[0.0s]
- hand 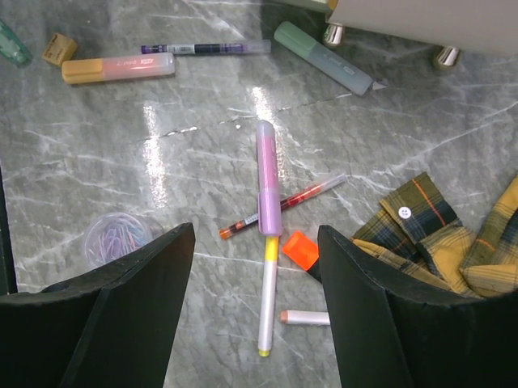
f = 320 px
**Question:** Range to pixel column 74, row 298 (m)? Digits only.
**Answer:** 0.063

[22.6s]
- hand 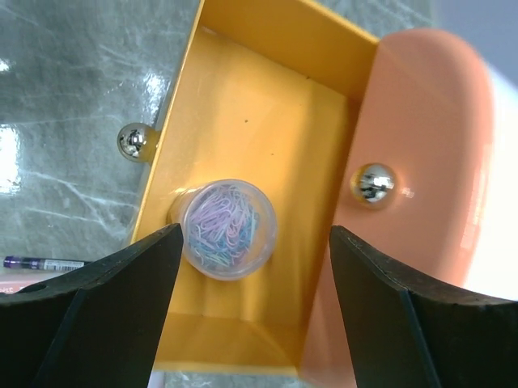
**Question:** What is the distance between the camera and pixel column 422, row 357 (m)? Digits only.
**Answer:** 0.062

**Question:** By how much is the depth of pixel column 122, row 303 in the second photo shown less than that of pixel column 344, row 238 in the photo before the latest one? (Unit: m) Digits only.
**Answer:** 0.029

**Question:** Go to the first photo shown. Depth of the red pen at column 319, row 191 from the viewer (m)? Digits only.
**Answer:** 0.331

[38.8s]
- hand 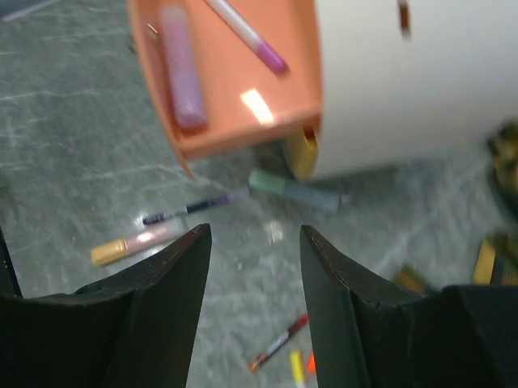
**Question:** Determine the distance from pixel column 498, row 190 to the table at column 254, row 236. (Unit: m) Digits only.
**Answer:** 0.321

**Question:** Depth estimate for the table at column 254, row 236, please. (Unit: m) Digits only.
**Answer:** 0.405

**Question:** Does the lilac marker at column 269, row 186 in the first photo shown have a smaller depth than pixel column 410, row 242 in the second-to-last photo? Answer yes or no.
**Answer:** no

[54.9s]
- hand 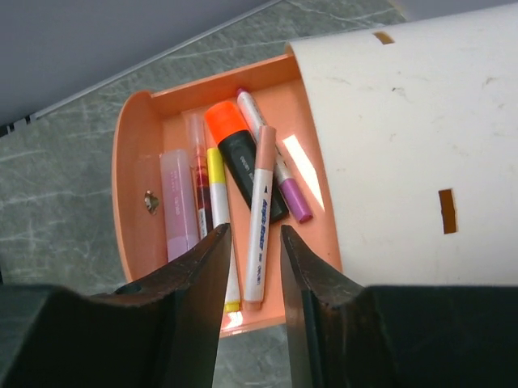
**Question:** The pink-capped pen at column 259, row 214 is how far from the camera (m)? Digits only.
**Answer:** 0.214

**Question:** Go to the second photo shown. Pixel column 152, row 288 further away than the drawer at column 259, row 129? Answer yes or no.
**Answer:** no

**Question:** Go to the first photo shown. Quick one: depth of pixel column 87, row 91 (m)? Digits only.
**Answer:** 0.345

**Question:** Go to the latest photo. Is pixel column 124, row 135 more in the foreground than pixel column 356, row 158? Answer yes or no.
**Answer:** no

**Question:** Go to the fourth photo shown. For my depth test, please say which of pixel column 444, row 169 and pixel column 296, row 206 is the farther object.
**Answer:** pixel column 296, row 206

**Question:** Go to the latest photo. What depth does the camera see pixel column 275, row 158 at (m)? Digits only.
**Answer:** 0.235

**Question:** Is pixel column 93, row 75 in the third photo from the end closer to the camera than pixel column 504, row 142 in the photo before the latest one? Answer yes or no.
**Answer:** yes

